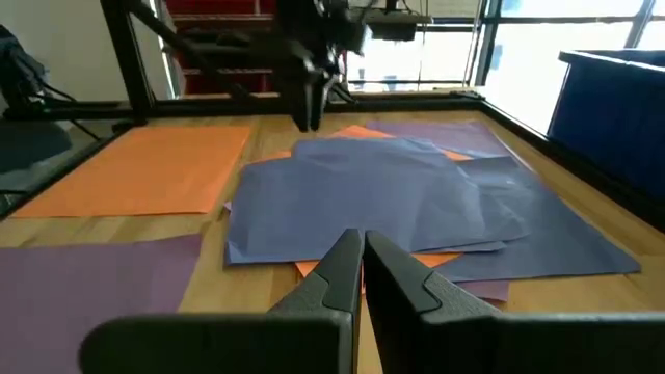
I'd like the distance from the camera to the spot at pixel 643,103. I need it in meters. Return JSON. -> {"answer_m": 0.424}
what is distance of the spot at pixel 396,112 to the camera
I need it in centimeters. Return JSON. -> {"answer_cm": 73.7}
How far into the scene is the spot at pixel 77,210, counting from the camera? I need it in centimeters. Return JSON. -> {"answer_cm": 40.0}
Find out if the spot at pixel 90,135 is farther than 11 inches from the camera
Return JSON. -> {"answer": true}
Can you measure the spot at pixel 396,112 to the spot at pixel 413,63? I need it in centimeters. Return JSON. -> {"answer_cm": 312.8}
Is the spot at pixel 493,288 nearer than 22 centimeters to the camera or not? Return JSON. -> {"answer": false}
